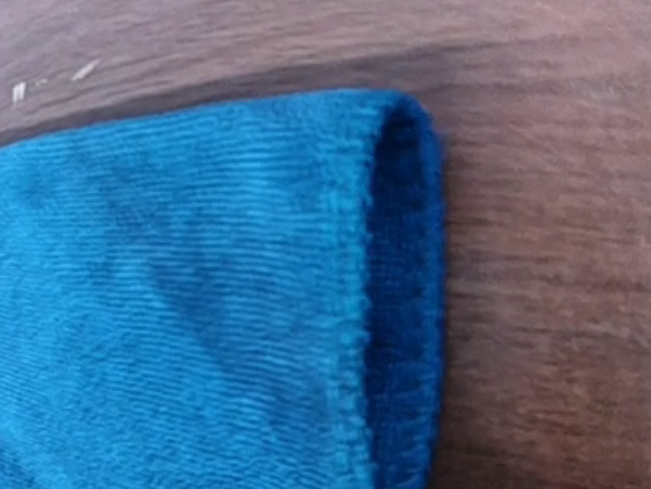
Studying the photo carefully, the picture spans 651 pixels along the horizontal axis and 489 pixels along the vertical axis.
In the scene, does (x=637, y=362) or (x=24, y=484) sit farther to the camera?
(x=24, y=484)

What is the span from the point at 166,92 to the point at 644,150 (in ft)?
0.26

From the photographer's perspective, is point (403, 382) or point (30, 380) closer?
point (403, 382)

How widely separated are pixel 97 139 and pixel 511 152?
0.07 metres

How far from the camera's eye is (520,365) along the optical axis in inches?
3.18

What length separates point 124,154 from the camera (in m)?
0.11

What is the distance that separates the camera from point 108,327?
0.11m

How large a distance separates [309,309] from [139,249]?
35 mm

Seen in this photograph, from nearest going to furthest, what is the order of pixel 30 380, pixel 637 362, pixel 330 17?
1. pixel 637 362
2. pixel 330 17
3. pixel 30 380

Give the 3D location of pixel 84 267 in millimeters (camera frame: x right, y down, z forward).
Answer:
(-45, 4, 110)

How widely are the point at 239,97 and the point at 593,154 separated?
0.06m

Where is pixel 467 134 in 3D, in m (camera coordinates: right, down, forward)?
(0.020, -0.016, 0.085)

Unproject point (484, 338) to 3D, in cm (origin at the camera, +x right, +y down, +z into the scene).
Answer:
(2.2, 1.3, 8.3)

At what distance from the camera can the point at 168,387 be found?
101 mm

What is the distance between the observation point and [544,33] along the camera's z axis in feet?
0.27

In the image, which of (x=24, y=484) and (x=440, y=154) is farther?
(x=24, y=484)

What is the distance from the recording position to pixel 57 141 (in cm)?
11.5

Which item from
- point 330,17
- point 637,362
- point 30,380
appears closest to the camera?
point 637,362

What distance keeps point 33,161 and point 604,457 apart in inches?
4.61

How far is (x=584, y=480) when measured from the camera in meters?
0.08

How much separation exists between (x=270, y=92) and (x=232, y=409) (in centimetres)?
5.2

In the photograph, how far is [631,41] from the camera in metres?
0.08

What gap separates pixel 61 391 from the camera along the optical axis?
11.4cm
